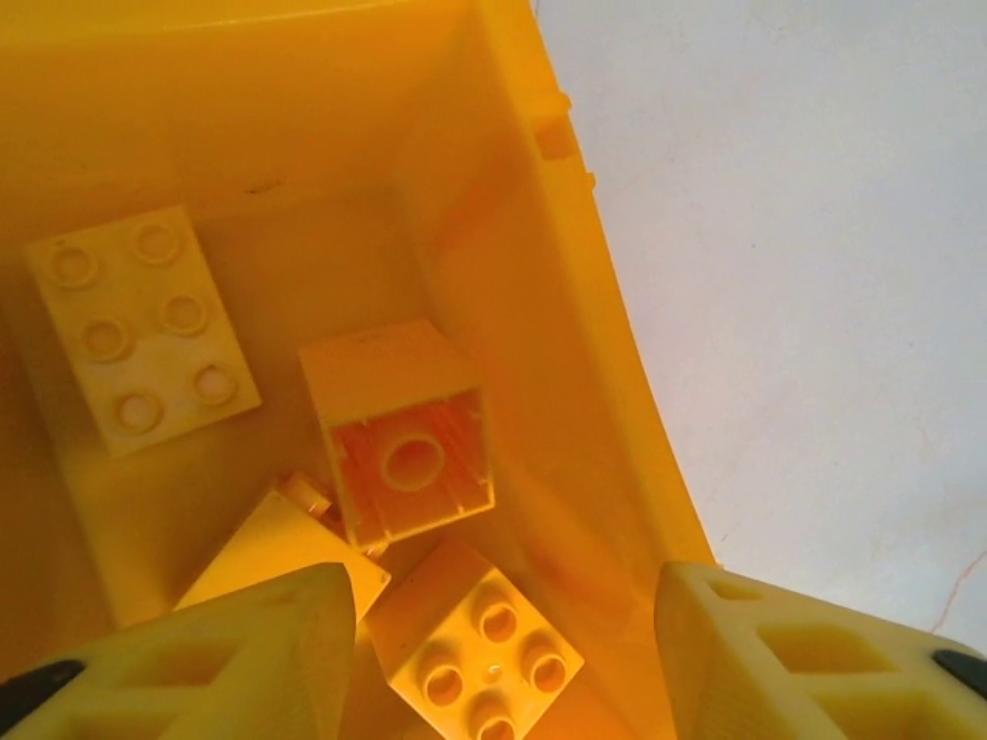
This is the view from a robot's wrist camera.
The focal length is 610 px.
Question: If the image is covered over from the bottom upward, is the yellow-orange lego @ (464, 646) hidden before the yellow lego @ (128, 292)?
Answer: Yes.

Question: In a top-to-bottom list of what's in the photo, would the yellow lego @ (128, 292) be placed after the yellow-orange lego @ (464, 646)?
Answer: No.

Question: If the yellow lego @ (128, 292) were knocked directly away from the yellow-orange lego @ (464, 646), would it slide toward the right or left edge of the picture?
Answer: Left.

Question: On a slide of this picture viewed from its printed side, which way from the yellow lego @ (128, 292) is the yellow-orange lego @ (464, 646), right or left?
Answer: Right.

